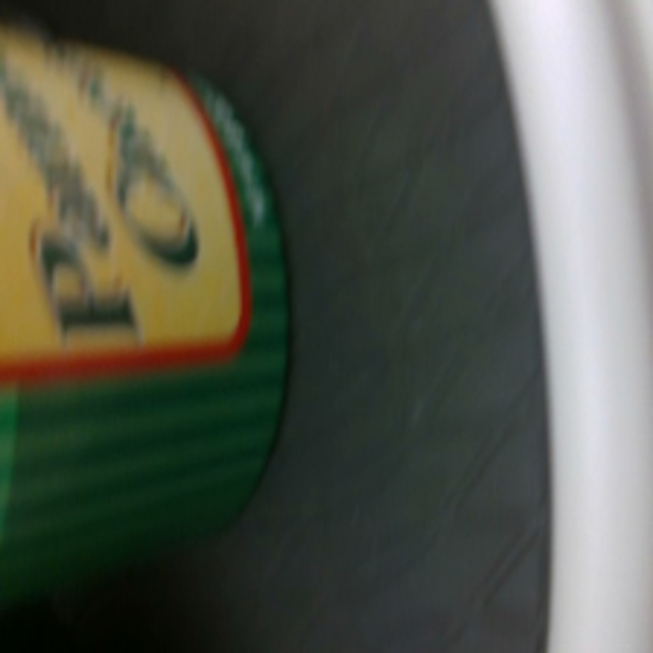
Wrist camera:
> Figure out whether the spot at pixel <257, 211> or the spot at pixel <628, 205> is nearer the camera.
1. the spot at pixel <628, 205>
2. the spot at pixel <257, 211>
1. the spot at pixel <628, 205>
> What is the depth value of the spot at pixel <464, 339>?
1. 106 millimetres
2. 226 millimetres
3. 1019 millimetres
4. 480 millimetres
1. 106 millimetres
> Who's closer to the camera, the spot at pixel <298, 543> or the spot at pixel <88, 479>?
1. the spot at pixel <298, 543>
2. the spot at pixel <88, 479>
2. the spot at pixel <88, 479>
> What's the distance to the spot at pixel <316, 389> from the camera position?
1. 82 millimetres
2. 125 millimetres
2. 125 millimetres
